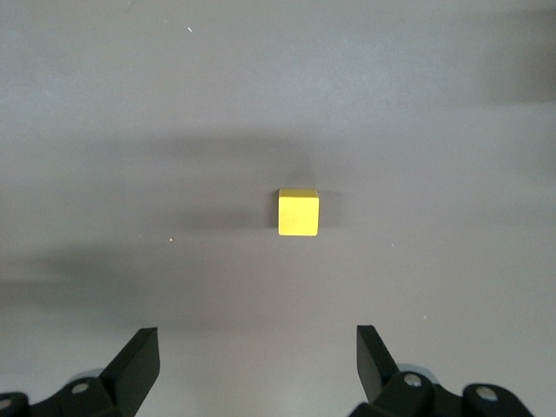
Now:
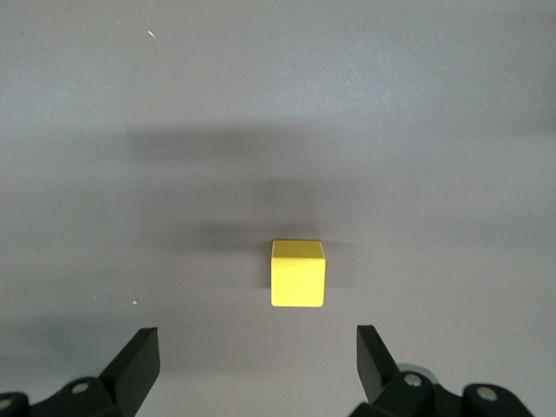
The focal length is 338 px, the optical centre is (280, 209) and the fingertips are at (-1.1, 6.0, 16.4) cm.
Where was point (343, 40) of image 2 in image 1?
[333, 34]
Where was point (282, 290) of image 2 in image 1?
[287, 222]
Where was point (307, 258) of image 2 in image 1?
[305, 197]
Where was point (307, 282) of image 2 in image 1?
[306, 216]
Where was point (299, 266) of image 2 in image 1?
[299, 203]
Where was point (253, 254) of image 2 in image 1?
[263, 201]
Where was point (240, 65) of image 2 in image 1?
[256, 53]
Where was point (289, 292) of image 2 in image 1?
[292, 224]
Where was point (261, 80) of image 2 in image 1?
[271, 65]
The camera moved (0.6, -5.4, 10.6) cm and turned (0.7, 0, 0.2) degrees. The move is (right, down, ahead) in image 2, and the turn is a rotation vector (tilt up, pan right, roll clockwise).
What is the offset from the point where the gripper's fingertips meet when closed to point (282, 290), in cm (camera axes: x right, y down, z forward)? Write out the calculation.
In image 1: (287, 222)
Lens distortion: small
Corrected for the turn = (287, 222) rotated by (-0.7, 0, -0.2) degrees = (287, 226)
Parallax in y = 226 - 290 = -64 px
Pixels from centre = 226 - 209 = 17 px
Depth = (focal length * move down - pixels from centre * move ahead) / parallax = (338 * (-5.4) - 17 * 10.6) / (-64) = (-1825.2 - 180.2) / (-64) = -2005.4 / (-64) = 31.3 cm
Right of the camera = (x - centre x) * depth / focal length = (282 - 280) * 31.3 / 338 = 0.2 cm
Down from the camera = (y - centre y) * depth / focal length = (290 - 209) * 31.3 / 338 = 7.5 cm
From the fingertips = (right, down, depth) - fingertips = (0.2, 7.5, 31.3) - (-1.1, 6.0, 16.4) = (1.3, 1.5, 14.9) cm
Between the fingers? no
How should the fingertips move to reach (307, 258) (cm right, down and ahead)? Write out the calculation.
In image 1: (305, 197)
Lens distortion: small
Corrected for the turn = (305, 197) rotated by (-0.7, 0, -0.2) degrees = (305, 201)
Parallax in y = 201 - 258 = -57 px
Pixels from centre = 201 - 209 = -8 px
Depth = (focal length * move down - pixels from centre * move ahead) / parallax = (338 * (-5.4) - (-8) * 10.6) / (-57) = (-1825.2 - (-84.8)) / (-57) = -1740.4 / (-57) = 30.5 cm
Right of the camera = (x - centre x) * depth / focal length = (307 - 280) * 30.5 / 338 = 2.4 cm
Down from the camera = (y - centre y) * depth / focal length = (258 - 209) * 30.5 / 338 = 4.4 cm
From the fingertips = (right, down, depth) - fingertips = (2.4, 4.4, 30.5) - (-1.1, 6.0, 16.4) = (3.5, -1.6, 14.1) cm
Between the fingers? no
